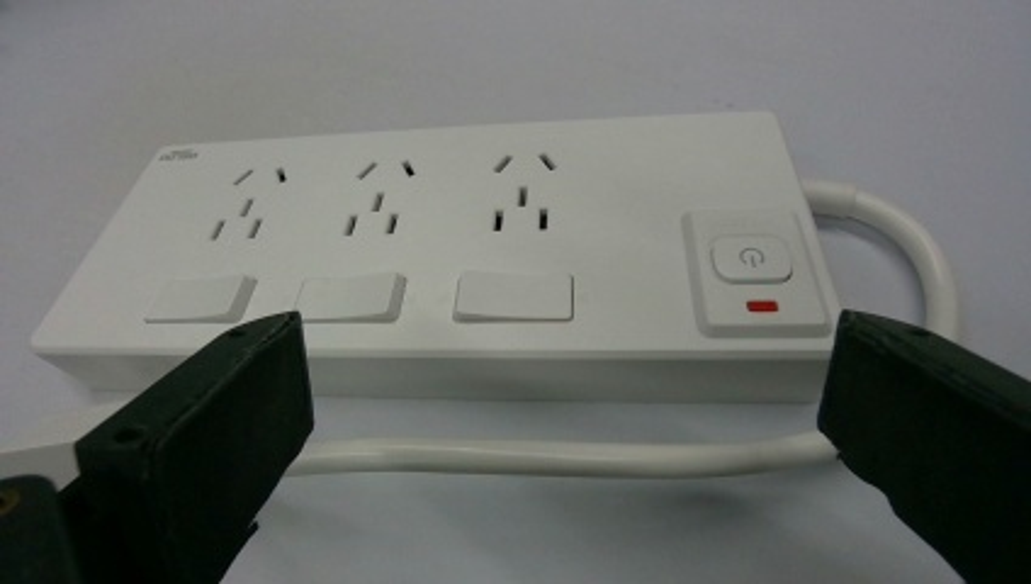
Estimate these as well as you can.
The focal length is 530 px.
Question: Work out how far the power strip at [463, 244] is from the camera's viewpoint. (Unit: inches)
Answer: 5.7

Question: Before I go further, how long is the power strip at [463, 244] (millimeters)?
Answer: 209

